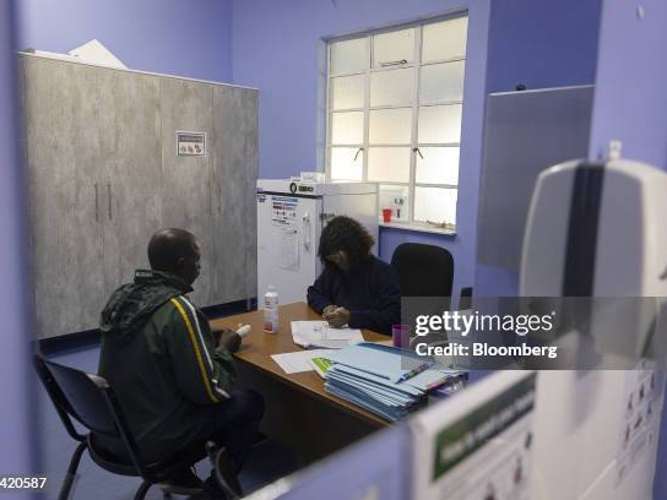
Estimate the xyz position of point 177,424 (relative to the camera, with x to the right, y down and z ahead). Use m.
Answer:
(-0.53, 0.59, 1.85)

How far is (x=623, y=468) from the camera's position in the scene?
102 cm

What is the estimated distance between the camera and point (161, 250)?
6.64 feet

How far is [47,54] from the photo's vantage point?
147 inches

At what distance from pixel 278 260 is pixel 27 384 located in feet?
11.3

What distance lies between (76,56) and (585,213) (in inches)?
166

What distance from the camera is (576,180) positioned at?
723mm

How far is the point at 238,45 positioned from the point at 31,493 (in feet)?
16.7

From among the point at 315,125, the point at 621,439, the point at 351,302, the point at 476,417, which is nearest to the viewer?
the point at 476,417

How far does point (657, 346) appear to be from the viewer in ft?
2.98

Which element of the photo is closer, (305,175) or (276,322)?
(276,322)

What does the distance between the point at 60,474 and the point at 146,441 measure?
945 millimetres

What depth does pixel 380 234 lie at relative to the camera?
445cm

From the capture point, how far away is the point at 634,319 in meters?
0.72

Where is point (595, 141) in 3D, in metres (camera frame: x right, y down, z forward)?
(0.36, -0.15, 0.75)

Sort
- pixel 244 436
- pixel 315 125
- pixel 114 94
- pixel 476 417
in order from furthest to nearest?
pixel 315 125, pixel 114 94, pixel 244 436, pixel 476 417

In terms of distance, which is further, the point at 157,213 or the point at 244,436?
the point at 157,213

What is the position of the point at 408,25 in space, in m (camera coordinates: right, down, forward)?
(0.57, -1.70, 4.11)

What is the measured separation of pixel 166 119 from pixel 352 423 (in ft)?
10.3

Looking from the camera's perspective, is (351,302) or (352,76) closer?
(351,302)

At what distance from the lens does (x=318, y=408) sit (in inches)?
88.0

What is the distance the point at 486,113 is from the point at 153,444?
1508 millimetres

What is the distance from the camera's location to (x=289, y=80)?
4.93 m
